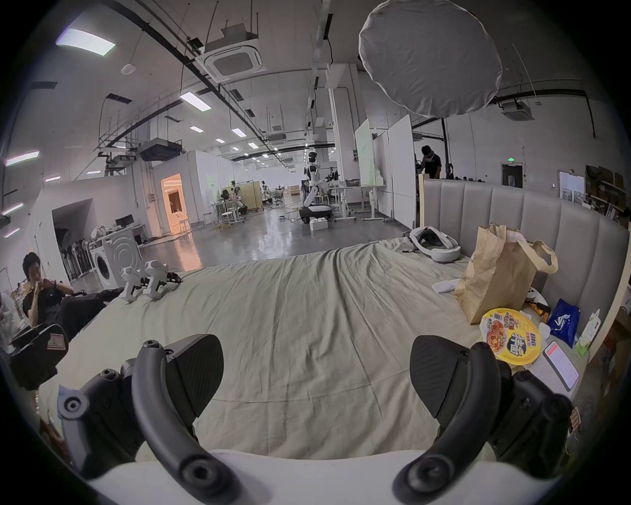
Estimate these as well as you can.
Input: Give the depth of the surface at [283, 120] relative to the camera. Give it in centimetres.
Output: 601.0
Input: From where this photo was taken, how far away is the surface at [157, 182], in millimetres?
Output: 5097
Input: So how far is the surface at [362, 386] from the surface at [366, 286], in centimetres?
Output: 37.2
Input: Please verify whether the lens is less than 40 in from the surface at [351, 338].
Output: yes
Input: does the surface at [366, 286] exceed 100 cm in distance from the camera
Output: no
